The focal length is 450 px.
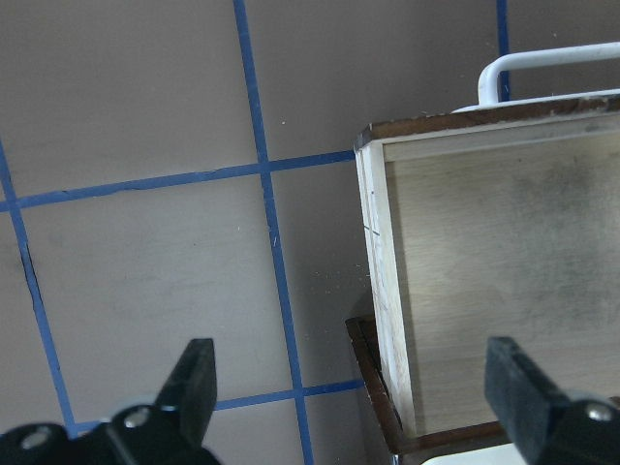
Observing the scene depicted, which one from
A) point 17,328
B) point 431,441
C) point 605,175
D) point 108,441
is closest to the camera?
point 108,441

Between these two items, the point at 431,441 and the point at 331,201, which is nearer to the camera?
the point at 431,441

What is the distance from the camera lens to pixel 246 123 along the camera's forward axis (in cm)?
42.7

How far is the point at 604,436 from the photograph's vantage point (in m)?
0.089

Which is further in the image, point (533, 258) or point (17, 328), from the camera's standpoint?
point (17, 328)

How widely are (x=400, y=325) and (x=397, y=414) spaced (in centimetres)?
6.2

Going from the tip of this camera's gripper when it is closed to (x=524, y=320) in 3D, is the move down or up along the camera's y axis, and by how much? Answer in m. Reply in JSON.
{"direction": "down", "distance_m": 0.028}

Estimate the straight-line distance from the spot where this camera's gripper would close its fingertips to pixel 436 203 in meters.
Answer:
0.197

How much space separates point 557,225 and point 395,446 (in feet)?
0.651

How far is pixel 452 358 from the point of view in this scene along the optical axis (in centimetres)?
34.1

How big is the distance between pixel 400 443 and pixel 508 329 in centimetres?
13.0

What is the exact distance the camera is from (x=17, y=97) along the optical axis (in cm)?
41.0

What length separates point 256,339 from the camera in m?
0.465

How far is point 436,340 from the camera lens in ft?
1.113

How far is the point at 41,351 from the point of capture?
0.454 meters

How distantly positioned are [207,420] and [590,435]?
0.100m

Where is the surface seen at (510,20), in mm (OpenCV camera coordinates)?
(181, -198, 425)

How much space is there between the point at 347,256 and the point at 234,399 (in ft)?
0.632

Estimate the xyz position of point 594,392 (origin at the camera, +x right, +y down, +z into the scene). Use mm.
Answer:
(215, 125, 350)

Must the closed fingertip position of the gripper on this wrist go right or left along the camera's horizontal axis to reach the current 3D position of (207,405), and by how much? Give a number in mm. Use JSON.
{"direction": "left", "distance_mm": 44}

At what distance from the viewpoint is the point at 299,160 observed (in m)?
0.436

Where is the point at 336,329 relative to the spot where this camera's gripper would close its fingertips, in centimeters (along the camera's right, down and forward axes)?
(0.8, 6.3, 30.9)

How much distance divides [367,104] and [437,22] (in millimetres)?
98

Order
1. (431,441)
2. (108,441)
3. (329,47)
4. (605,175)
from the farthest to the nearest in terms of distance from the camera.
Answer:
(329,47) → (605,175) → (431,441) → (108,441)

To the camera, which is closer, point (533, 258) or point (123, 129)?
point (533, 258)

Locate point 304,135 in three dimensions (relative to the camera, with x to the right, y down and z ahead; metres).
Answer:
(-0.012, -0.092, 0.432)

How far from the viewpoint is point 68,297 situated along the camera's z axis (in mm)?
446
